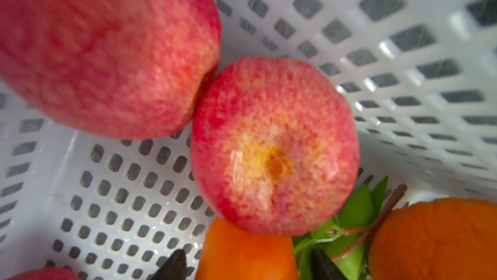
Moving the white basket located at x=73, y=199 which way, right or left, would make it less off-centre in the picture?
Right.
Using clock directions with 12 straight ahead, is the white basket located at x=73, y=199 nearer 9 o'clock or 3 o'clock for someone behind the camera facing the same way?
9 o'clock.
